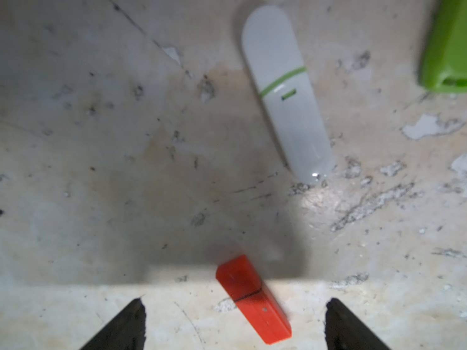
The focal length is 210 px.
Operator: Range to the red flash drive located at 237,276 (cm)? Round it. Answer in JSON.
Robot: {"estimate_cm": 10}
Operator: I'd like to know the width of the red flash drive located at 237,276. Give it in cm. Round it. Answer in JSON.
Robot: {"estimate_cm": 2}
